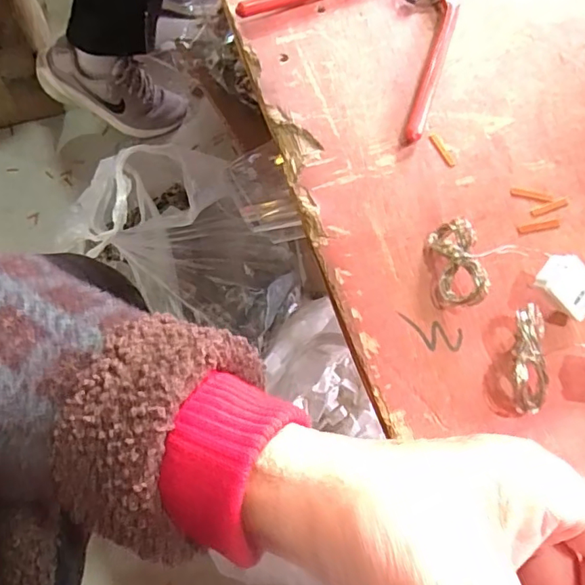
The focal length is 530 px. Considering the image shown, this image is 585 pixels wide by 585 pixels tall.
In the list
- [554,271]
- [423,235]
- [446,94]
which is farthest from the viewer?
[446,94]

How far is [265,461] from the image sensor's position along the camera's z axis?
0.163 m

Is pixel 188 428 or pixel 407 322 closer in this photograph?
pixel 188 428

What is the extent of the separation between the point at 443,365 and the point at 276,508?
0.118 meters

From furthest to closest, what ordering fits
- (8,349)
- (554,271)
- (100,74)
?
1. (100,74)
2. (554,271)
3. (8,349)

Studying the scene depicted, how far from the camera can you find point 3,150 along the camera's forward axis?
933mm

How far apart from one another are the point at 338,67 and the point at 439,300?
0.154m

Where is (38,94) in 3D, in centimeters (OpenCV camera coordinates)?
(-46.6, -36.3, 94.9)

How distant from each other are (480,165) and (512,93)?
0.187 feet

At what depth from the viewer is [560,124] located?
301 millimetres

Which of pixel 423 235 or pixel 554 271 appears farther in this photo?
pixel 423 235

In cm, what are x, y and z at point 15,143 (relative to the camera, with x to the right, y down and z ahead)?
(-51.8, -27.8, 96.1)

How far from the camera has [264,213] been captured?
1.829 ft

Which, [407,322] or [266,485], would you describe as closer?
[266,485]

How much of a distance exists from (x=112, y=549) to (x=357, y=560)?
62.4 centimetres

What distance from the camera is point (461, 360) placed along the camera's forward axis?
245 millimetres

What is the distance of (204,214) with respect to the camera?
0.709 meters

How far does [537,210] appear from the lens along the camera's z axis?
27.8cm

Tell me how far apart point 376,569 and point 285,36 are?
0.291m

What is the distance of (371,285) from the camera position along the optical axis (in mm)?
256

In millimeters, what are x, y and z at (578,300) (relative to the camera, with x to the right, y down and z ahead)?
(128, 4, 242)

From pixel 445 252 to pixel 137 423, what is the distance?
0.160 meters

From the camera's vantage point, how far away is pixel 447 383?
9.49 inches
